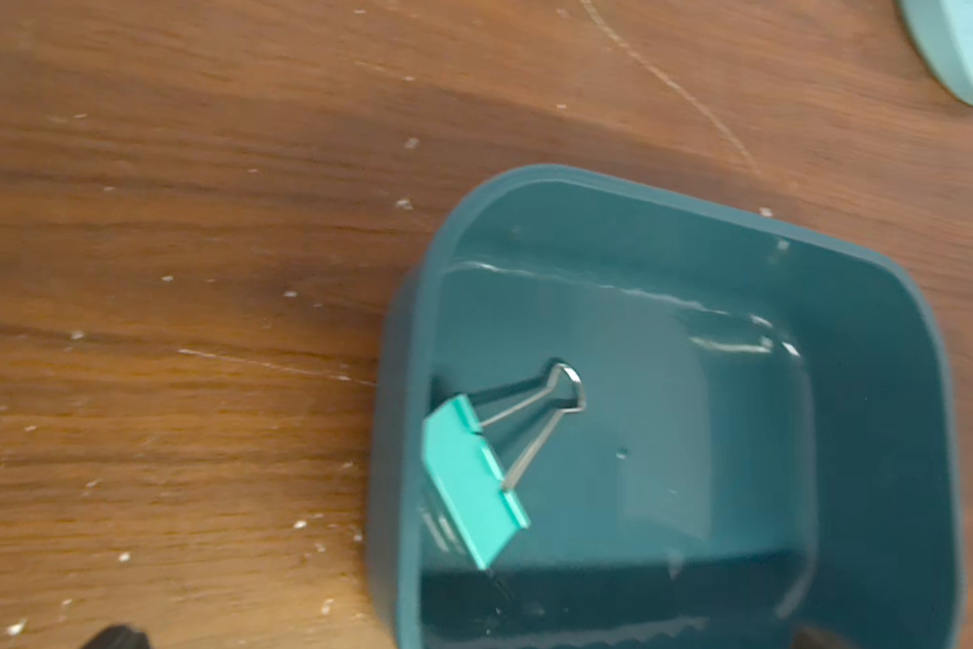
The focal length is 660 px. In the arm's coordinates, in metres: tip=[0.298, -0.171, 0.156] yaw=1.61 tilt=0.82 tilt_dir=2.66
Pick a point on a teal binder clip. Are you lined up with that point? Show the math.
Teal binder clip: pixel (469, 480)
Going straight down, the gripper lands at: (261, 513)
Error right in the picture ~ 0.068 m
Error up in the picture ~ 0.008 m
Picture right, in the arm's axes = (cos(yaw), sin(yaw)) = (cos(1.61), sin(1.61)) = (-0.039, 0.999)
Picture up, in the arm's axes = (-sin(yaw), cos(yaw)) = (-0.999, -0.039)
Move = error right * picture right + error up * picture up = 0.068 * (-0.039, 0.999) + 0.008 * (-0.999, -0.039) = (-0.011, 0.068) m
Goal = tip + move = (0.298, -0.171) + (-0.011, 0.068) = (0.287, -0.103) m
Distance to move = sqrt((-0.011)**2 + 0.068**2) = 0.069 m
Lined up (within 0.02 m)? 0.069 >= 0.02, so no
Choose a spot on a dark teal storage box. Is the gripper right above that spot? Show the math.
Dark teal storage box: pixel (743, 500)
Going straight down, the gripper lands at: (261, 513)
Error right in the picture ~ 0.215 m
Error up in the picture ~ -0.006 m
Picture right, in the arm's axes = (cos(yaw), sin(yaw)) = (cos(1.61), sin(1.61)) = (-0.039, 0.999)
Picture up, in the arm's axes = (-sin(yaw), cos(yaw)) = (-0.999, -0.039)
Move = error right * picture right + error up * picture up = 0.215 * (-0.039, 0.999) + (-0.006) * (-0.999, -0.039) = (-0.002, 0.215) m
Goal = tip + move = (0.298, -0.171) + (-0.002, 0.215) = (0.296, 0.044) m
Distance to move = sqrt((-0.002)**2 + 0.215**2) = 0.215 m
Lined up (within 0.02 m)? 0.215 >= 0.02, so no
